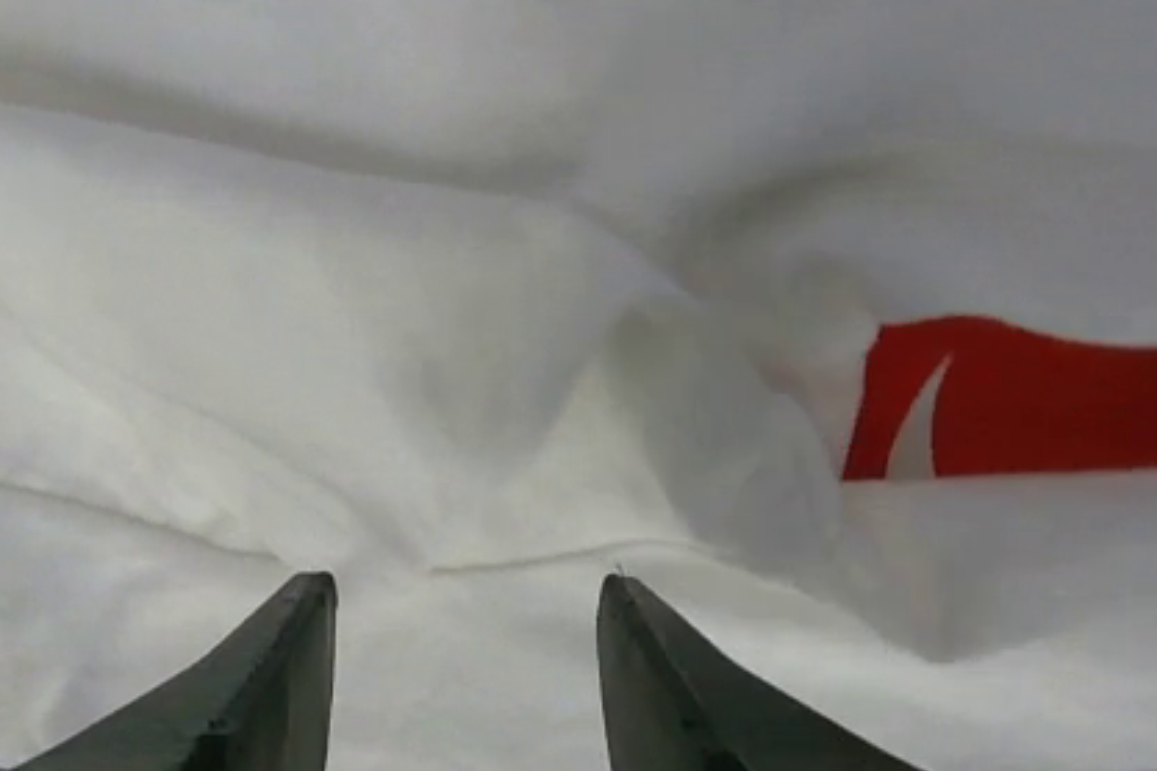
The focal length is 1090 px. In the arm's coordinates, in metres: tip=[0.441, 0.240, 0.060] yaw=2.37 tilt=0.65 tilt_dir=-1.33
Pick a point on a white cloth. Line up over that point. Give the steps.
White cloth: at (414, 192)
Where the gripper would land: (554, 516)
Error right in the picture ≈ -0.024 m
Error up in the picture ≈ 0.046 m
Picture right, in the arm's axes = (cos(yaw), sin(yaw)) = (cos(2.37), sin(2.37)) = (-0.717, 0.697)
Picture up, in the arm's axes = (-sin(yaw), cos(yaw)) = (-0.697, -0.717)
Move = error right × picture right + error up × picture up = -0.024 × (-0.717, 0.697) + 0.046 × (-0.697, -0.717) = (-0.015, -0.050) m
Goal = tip + move = (0.441, 0.240) + (-0.015, -0.050) = (0.426, 0.190) m
Length of the move = √((-0.015)² + (-0.050)²) = 0.052 m
Already lined up (within 0.02 m)? 0.052 ≥ 0.02, so no
